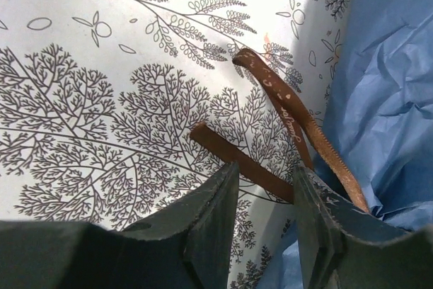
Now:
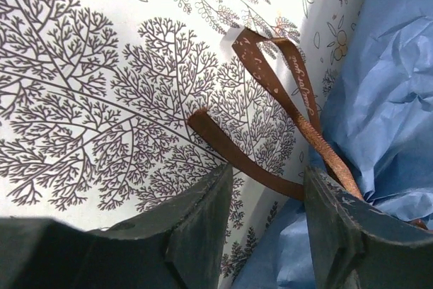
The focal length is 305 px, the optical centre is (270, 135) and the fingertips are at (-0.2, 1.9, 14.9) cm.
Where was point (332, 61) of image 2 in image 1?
[332, 75]
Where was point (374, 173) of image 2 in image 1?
[374, 188]
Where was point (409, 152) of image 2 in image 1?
[415, 163]
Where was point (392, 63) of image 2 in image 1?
[379, 76]
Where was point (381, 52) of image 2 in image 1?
[366, 66]
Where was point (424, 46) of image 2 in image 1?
[414, 54]
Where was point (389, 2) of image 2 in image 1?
[370, 16]
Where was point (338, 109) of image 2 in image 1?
[331, 127]
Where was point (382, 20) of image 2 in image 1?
[364, 34]
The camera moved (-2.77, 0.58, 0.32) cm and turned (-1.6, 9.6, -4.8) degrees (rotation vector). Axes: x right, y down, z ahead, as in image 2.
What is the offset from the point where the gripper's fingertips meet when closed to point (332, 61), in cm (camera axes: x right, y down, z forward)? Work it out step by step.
In image 1: (332, 75)
Lens distortion: small
Corrected for the turn = (332, 75) rotated by (1.6, -9.6, 4.8) degrees = (285, 71)
Shift in x = 285 - 332 = -47 px
Pixels from centre = 285 - 270 = 15 px
Depth = (focal length * move right - pixels from centre * move ahead) / shift = (305 * (-2.77) - 15 * 0.32) / (-47) = (-844.85 - 4.8) / (-47) = -849.65 / (-47) = 18.1 cm
Right of the camera = (x - centre x) * depth / focal length = (332 - 270) * 18.1 / 305 = 3.7 cm
Down from the camera = (y - centre y) * depth / focal length = (61 - 135) * 18.1 / 305 = -4.4 cm
From the fingertips = (right, down, depth) - fingertips = (3.7, -4.4, 18.1) - (-0.2, 1.9, 14.9) = (3.9, -6.3, 3.2) cm
Would the fingertips close on that exact spot? no
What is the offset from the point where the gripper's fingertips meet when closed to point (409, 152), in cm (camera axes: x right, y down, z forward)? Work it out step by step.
In image 1: (415, 163)
Lens distortion: small
Corrected for the turn = (415, 163) rotated by (1.6, -9.6, 4.8) degrees = (354, 162)
Shift in x = 354 - 409 = -55 px
Pixels from centre = 354 - 270 = 84 px
Depth = (focal length * move right - pixels from centre * move ahead) / shift = (305 * (-2.77) - 84 * 0.32) / (-55) = (-844.85 - 26.88) / (-55) = -871.73 / (-55) = 15.8 cm
Right of the camera = (x - centre x) * depth / focal length = (409 - 270) * 15.8 / 305 = 7.2 cm
Down from the camera = (y - centre y) * depth / focal length = (152 - 135) * 15.8 / 305 = 0.9 cm
From the fingertips = (right, down, depth) - fingertips = (7.2, 0.9, 15.8) - (-0.2, 1.9, 14.9) = (7.4, -1.0, 0.9) cm
Would the fingertips close on that exact spot? no
